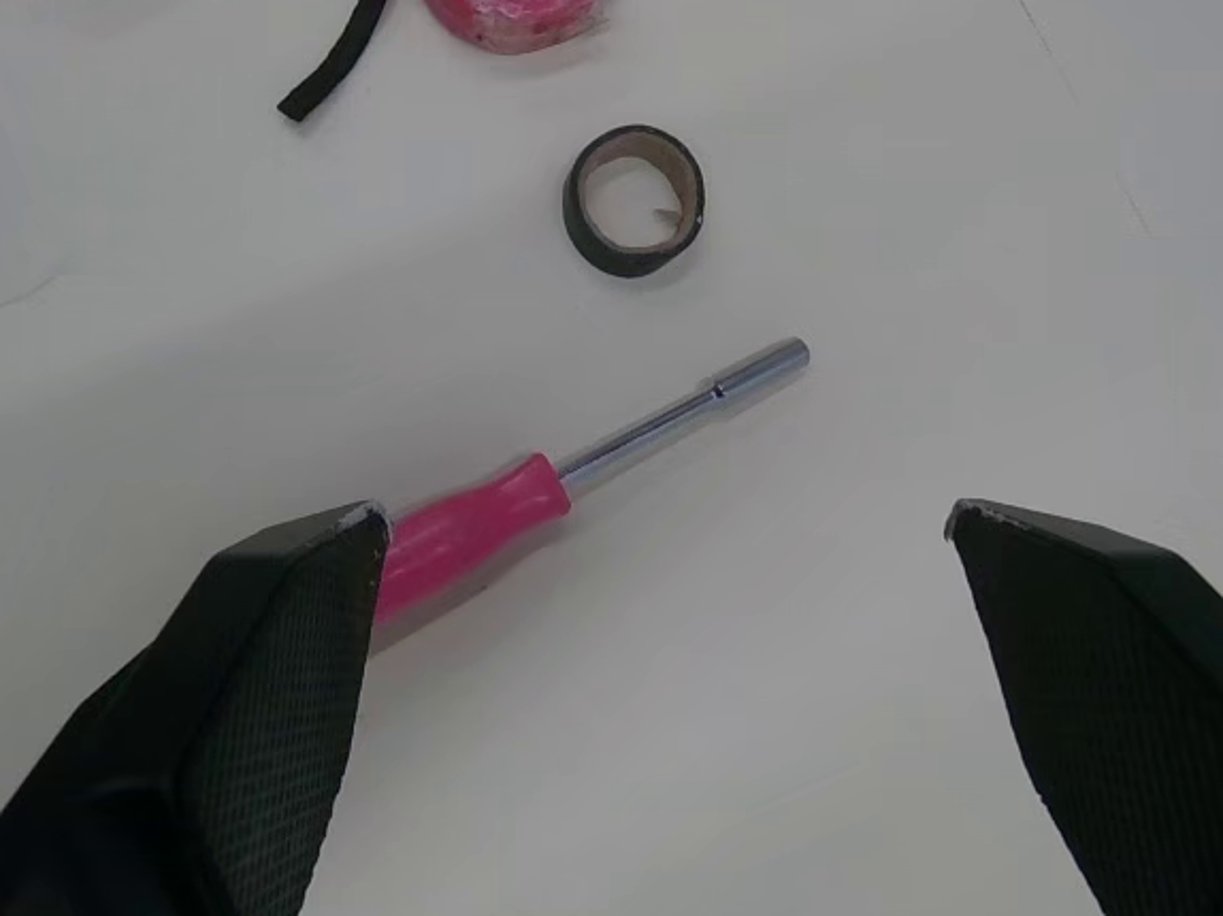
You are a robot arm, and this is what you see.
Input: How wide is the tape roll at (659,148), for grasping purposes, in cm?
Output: 4cm.
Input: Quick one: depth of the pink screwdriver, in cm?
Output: 21cm.
